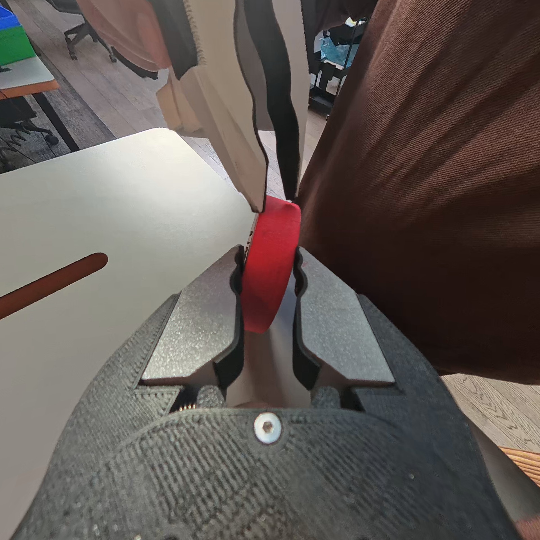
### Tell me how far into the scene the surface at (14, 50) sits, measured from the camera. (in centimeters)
I'd estimate 98.5 cm.

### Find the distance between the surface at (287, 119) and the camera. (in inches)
I'd say 4.7 in.

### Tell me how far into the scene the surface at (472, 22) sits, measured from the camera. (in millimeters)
Maybe 124 mm.

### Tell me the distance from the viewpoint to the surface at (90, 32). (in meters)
2.441 m, roughly.

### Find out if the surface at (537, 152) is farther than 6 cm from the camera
Yes.

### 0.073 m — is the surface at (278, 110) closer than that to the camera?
No.

